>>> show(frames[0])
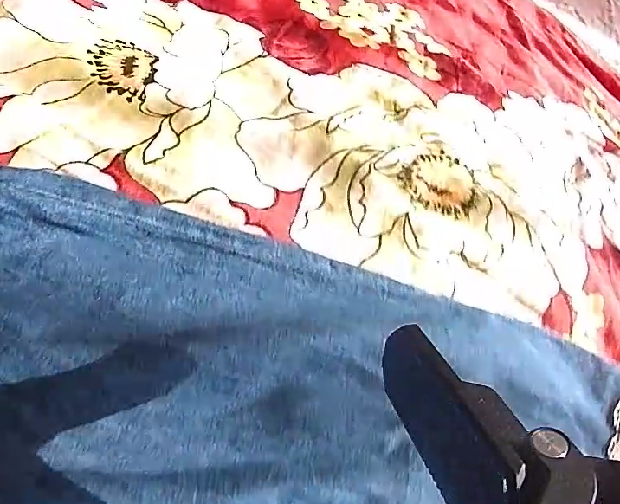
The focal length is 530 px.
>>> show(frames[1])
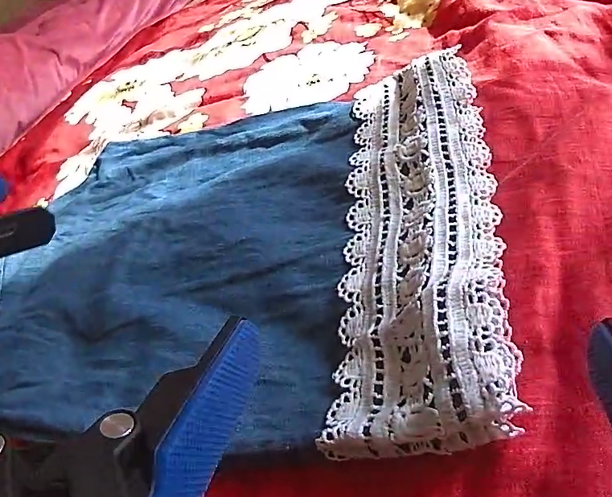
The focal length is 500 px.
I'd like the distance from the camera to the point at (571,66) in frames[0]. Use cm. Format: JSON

{"result_cm": 39.9}

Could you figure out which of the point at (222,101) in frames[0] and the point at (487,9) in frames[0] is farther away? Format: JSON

{"result": "point at (487,9) in frames[0]"}

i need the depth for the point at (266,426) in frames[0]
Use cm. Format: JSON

{"result_cm": 15.1}

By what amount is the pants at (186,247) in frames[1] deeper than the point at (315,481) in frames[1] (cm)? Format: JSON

{"result_cm": 9.6}

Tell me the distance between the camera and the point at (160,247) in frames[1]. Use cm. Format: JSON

{"result_cm": 27.0}

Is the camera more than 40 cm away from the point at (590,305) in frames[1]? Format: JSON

{"result": false}

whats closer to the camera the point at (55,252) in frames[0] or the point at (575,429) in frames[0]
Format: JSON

{"result": "point at (55,252) in frames[0]"}

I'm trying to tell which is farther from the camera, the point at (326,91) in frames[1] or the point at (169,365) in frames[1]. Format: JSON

{"result": "point at (326,91) in frames[1]"}

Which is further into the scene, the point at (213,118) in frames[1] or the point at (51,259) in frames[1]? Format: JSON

{"result": "point at (213,118) in frames[1]"}

